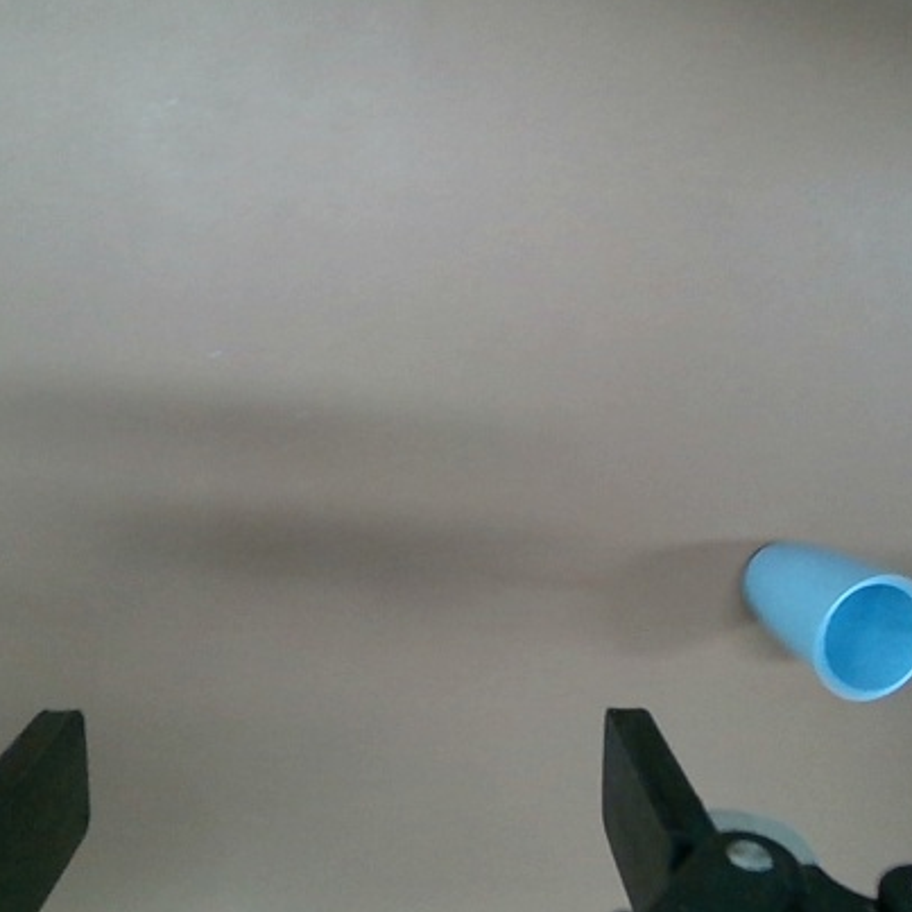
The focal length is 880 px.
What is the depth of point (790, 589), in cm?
55.9
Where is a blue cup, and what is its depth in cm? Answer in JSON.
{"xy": [865, 652], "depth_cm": 54.5}
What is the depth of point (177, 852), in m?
0.580
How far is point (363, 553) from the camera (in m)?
0.568
